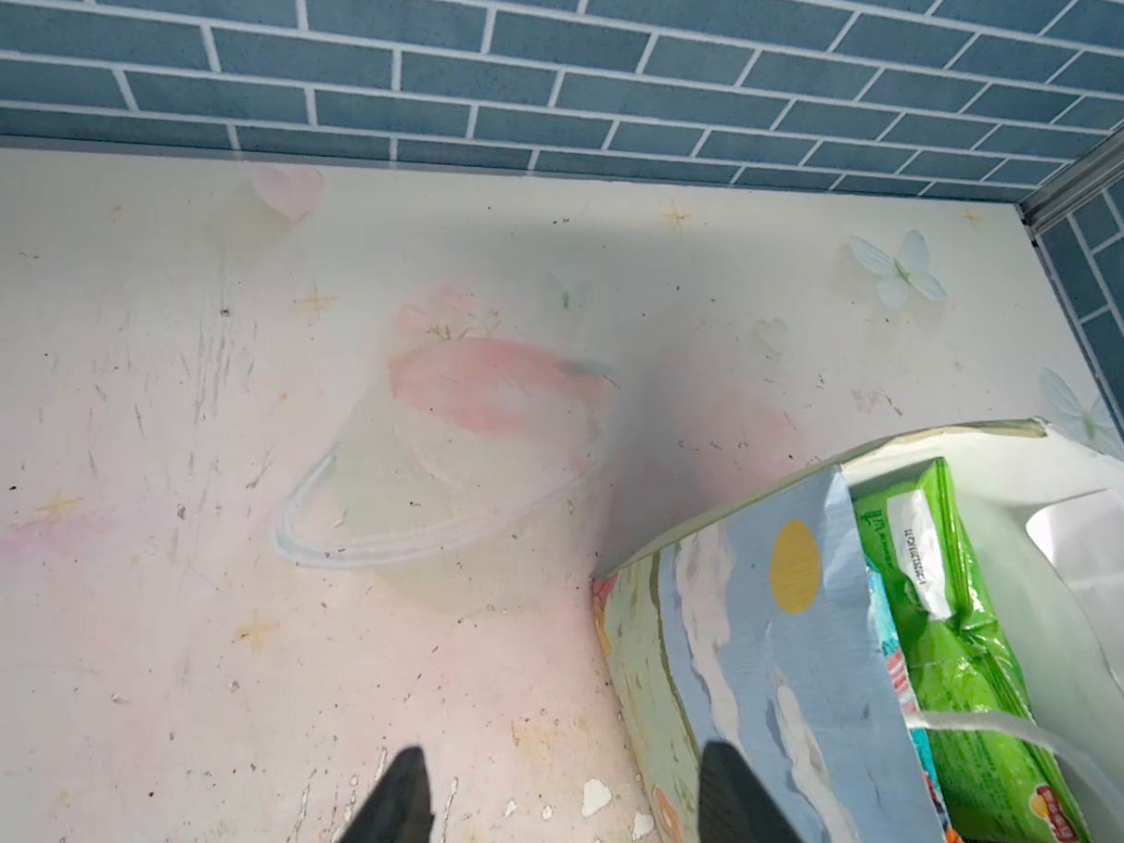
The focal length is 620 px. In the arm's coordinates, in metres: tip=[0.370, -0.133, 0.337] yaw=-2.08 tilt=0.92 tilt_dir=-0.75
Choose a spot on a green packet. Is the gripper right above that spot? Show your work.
Green packet: at (1008, 795)
Spot straight below the gripper: (405, 712)
Offset right in the picture ≈ 0.235 m
Offset up in the picture ≈ -0.028 m
Picture right, in the arm's axes = (cos(yaw), sin(yaw)) = (cos(-2.08), sin(-2.08)) = (-0.487, -0.873)
Picture up, in the arm's axes = (-sin(yaw), cos(yaw)) = (0.873, -0.487)
Move = offset right × picture right + offset up × picture up = 0.235 × (-0.487, -0.873) + (-0.028) × (0.873, -0.487) = (-0.139, -0.192) m
Target = tip + move = (0.370, -0.133) + (-0.139, -0.192) = (0.231, -0.325) m
Length of the move = √((-0.139)² + (-0.192)²) = 0.237 m
Lined up (within 0.02 m)? 0.237 ≥ 0.02, so no
